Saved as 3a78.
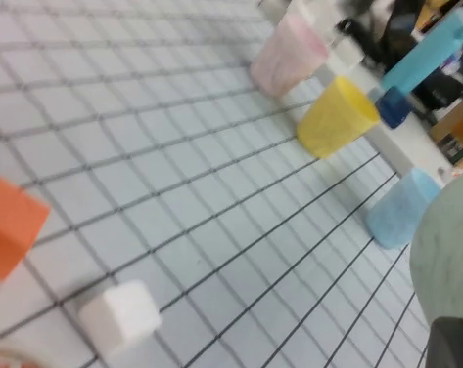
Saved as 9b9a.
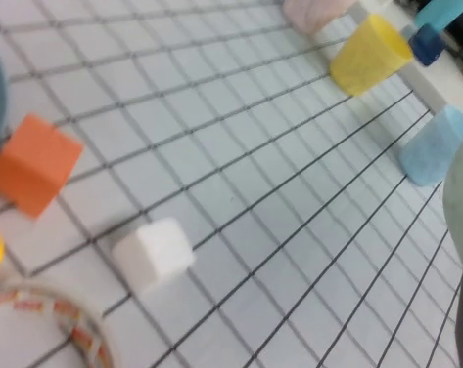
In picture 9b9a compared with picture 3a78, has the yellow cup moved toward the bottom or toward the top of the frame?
Toward the top

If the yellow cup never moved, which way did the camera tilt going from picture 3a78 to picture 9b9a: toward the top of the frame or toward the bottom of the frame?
Toward the bottom of the frame

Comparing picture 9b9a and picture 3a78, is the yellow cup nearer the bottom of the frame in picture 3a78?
Yes

